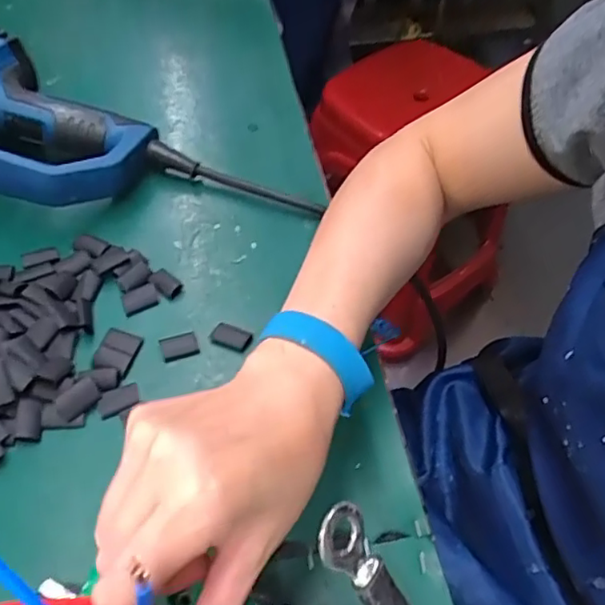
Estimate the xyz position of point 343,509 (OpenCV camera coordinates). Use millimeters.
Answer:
(23, 115, 336)

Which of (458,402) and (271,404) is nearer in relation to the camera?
(271,404)

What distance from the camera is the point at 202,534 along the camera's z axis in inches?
8.40

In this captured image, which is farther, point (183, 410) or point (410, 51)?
point (410, 51)

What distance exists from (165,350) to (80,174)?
0.490 feet

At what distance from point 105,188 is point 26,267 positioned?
8.3 centimetres

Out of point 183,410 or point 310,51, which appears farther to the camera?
point 310,51

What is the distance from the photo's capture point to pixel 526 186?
1.302 feet

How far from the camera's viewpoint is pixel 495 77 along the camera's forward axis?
0.365m

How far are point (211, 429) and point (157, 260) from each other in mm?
228

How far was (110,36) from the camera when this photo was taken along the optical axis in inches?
29.44

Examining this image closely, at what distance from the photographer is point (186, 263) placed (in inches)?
17.34

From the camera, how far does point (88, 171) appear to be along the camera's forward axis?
0.440 m

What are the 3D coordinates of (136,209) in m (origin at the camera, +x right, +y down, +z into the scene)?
(-0.131, -0.073, 0.476)

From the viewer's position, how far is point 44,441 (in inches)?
14.01

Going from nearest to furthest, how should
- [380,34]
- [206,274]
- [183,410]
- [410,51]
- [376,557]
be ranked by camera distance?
1. [183,410]
2. [376,557]
3. [206,274]
4. [410,51]
5. [380,34]

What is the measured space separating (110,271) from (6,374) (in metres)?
0.102

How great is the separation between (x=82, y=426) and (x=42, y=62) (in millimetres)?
590

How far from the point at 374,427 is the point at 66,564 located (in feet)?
0.603

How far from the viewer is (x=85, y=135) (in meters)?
0.475

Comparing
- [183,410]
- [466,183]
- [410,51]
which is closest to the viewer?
[183,410]

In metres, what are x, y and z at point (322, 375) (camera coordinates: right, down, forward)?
(0.009, 0.033, 0.277)

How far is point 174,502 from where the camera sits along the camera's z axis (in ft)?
0.698
